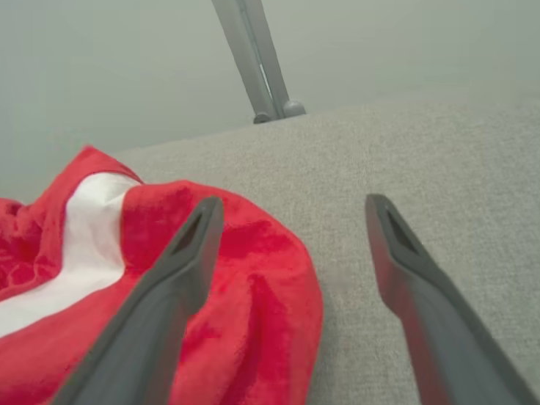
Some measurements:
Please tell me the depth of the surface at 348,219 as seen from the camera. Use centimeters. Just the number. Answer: 21.6
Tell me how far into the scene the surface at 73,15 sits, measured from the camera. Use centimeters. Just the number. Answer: 56.3
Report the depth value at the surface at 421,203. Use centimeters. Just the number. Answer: 20.9
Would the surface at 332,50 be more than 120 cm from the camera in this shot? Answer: No.
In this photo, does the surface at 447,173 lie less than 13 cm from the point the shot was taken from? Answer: No.
